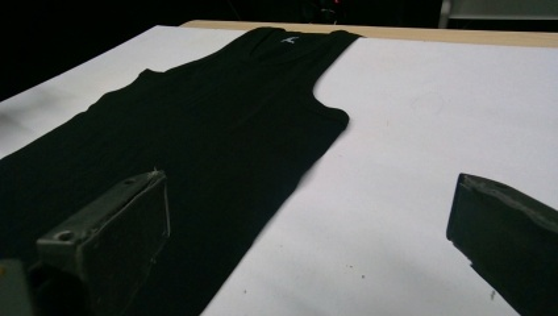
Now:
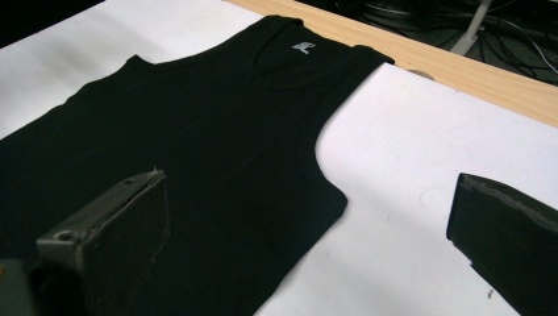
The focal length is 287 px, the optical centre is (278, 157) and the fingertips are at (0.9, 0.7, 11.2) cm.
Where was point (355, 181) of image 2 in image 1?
[352, 105]
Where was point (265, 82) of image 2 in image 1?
[261, 63]
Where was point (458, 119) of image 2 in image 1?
[431, 56]
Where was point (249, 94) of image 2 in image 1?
[249, 73]
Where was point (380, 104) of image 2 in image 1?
[362, 60]
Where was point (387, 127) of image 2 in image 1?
[371, 71]
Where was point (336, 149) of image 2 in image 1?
[330, 92]
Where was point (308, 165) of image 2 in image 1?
[308, 102]
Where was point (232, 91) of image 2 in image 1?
[233, 74]
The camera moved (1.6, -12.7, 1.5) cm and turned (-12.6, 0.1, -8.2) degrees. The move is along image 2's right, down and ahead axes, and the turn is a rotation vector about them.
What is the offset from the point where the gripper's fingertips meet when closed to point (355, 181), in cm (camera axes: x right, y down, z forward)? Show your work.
In image 1: (352, 105)
Lens distortion: small
Without the rotation = (352, 105) rotated by (12.6, -0.1, 8.2) degrees = (368, 48)
Parallax in y = 48 - 181 = -133 px
Pixels from centre = 48 - 157 = -109 px
Depth = (focal length × move down - pixels from centre × move ahead) / parallax = (287 × (-12.7) - (-109) × 1.5) / (-133) = (-3644.9 - (-163.5)) / (-133) = -3481.4 / (-133) = 26.2 cm
Right of the camera = (x - centre x) × depth / focal length = (355 - 278) × 26.2 / 287 = 7.0 cm
Down from the camera = (y - centre y) × depth / focal length = (181 - 157) × 26.2 / 287 = 2.2 cm
From the fingertips = (right, down, depth) - fingertips = (7.0, 2.2, 26.2) - (0.9, 0.7, 11.2) = (6.1, 1.5, 15.0) cm
Between the fingers? no
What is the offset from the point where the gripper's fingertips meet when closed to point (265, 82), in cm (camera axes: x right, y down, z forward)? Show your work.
In image 1: (261, 63)
Lens distortion: small
Without the rotation = (261, 63) rotated by (12.6, -0.1, 8.2) degrees = (279, -15)
Parallax in y = -15 - 82 = -97 px
Pixels from centre = -15 - 157 = -172 px
Depth = (focal length × move down - pixels from centre × move ahead) / parallax = (287 × (-12.7) - (-172) × 1.5) / (-97) = (-3644.9 - (-258)) / (-97) = -3386.9 / (-97) = 34.9 cm
Right of the camera = (x - centre x) × depth / focal length = (265 - 278) × 34.9 / 287 = -1.6 cm
Down from the camera = (y - centre y) × depth / focal length = (82 - 157) × 34.9 / 287 = -9.1 cm
From the fingertips = (right, down, depth) - fingertips = (-1.6, -9.1, 34.9) - (0.9, 0.7, 11.2) = (-2.5, -9.8, 23.7) cm
Between the fingers? no
